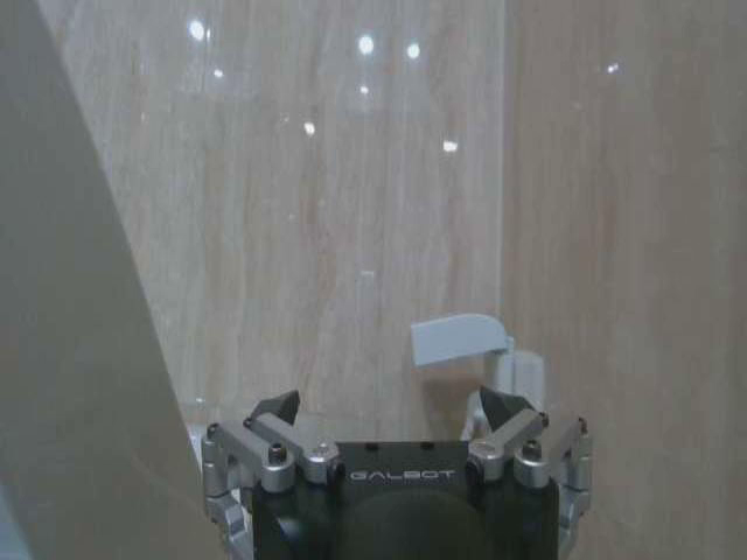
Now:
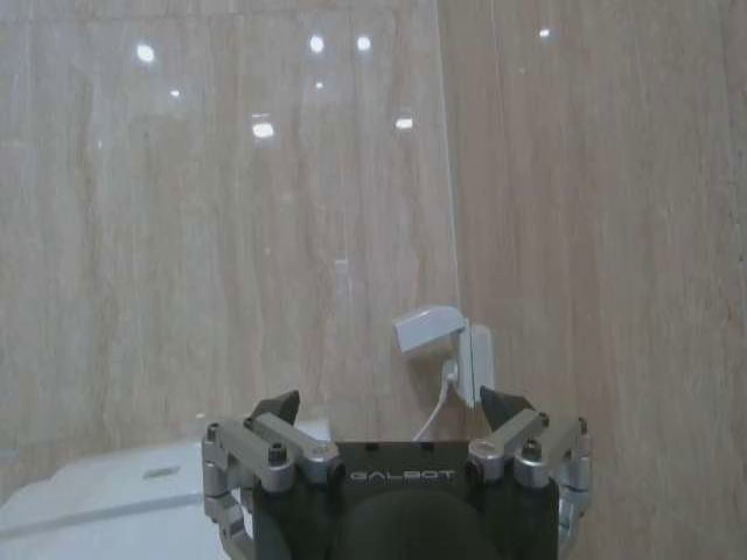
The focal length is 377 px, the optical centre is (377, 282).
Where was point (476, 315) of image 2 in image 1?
[522, 336]
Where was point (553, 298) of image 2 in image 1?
[679, 310]
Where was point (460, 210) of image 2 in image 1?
[511, 198]
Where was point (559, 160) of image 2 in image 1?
[722, 64]
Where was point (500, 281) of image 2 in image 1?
[566, 289]
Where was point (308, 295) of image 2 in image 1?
[307, 274]
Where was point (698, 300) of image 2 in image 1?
out of view
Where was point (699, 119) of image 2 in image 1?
out of view
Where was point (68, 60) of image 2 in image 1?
out of view
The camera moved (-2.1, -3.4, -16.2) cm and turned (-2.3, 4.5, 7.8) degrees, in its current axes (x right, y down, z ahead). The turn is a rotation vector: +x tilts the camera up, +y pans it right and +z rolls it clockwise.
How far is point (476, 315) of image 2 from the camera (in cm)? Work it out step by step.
In image 1: (522, 336)
Lens distortion: small, but non-square pixels can throw off triangulation
Depth by eye ≈ 66.2 cm
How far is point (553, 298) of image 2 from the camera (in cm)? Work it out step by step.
In image 1: (679, 310)
Lens distortion: small
Without the rotation = (679, 310) rotated by (2.3, -4.5, -7.8) degrees = (633, 257)
Shift in x = 633 − 553 = 80 px
Pixels from centre = 633 − 377 = 256 px
Depth = (focal length × move right − pixels from centre × move ahead) ÷ shift = (377 × (-2.1) − 256 × (-16.2)) ÷ 80 = (-791.7 − (-4147.2)) ÷ 80 = 3355.5 ÷ 80 = 41.9 cm
